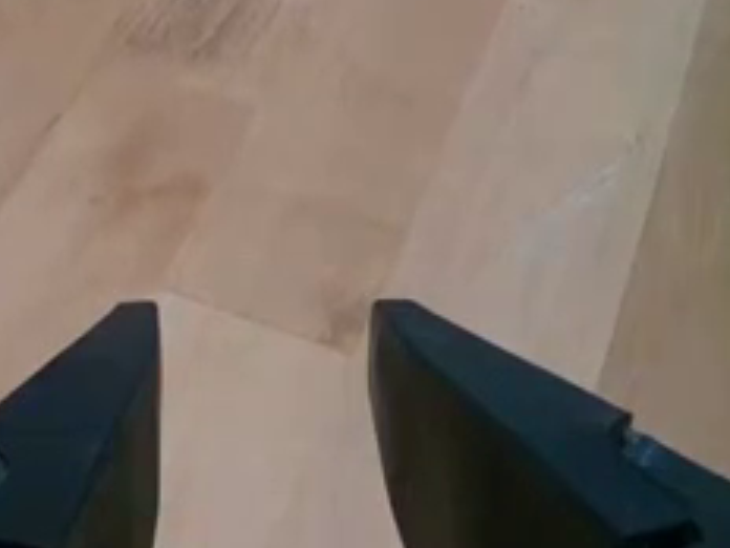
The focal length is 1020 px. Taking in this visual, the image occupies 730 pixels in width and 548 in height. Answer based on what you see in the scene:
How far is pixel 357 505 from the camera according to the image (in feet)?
0.66

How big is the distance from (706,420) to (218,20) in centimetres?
15.3

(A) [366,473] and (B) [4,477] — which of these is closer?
(B) [4,477]

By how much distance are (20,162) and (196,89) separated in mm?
49

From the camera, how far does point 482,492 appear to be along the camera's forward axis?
0.08 m

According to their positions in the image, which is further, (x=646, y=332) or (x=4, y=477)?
(x=646, y=332)

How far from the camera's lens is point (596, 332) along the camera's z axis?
0.727 feet

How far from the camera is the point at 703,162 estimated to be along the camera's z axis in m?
0.24

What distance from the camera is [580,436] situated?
0.08m

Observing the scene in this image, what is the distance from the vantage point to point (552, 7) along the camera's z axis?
0.883 ft

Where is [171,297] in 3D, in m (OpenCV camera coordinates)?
(-0.044, 0.005, 0.226)

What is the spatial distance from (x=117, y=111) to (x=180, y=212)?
0.04m

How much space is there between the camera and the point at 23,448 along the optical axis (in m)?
0.07

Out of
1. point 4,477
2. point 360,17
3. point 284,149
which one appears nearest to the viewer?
point 4,477

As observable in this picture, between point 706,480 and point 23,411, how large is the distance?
0.158 ft

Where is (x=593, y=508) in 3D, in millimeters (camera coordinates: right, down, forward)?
(14, 14, 68)

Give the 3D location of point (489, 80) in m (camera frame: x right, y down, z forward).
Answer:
(0.029, -0.048, 0.258)

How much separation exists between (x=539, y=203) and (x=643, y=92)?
0.134 feet

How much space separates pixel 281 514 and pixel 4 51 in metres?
0.15

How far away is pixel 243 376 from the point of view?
0.22 meters

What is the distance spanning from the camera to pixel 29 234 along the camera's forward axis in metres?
0.23

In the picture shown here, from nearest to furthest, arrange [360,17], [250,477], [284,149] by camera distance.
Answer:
[250,477]
[284,149]
[360,17]

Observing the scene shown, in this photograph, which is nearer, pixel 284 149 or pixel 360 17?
pixel 284 149
